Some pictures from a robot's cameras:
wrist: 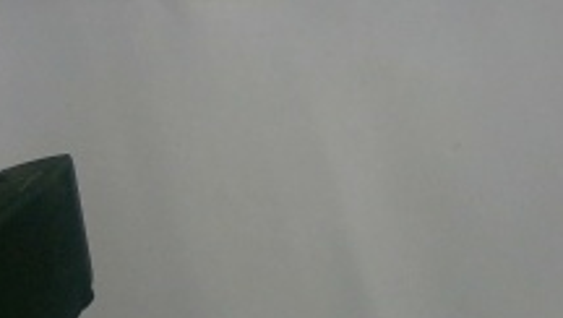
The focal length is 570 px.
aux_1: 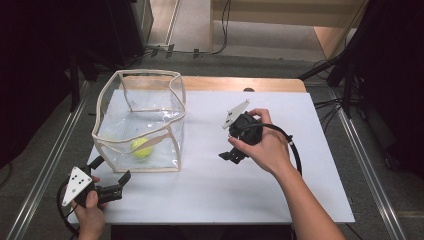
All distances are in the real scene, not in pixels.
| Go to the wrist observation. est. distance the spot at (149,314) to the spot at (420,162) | 12.4cm. |
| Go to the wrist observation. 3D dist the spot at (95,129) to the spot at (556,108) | 19.6cm. |
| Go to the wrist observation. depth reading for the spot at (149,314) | 22.0cm. |
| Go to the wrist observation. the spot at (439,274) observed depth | 22.1cm. |
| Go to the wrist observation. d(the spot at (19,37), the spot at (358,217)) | 16.3cm. |
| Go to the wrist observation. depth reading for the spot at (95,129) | 24.1cm. |
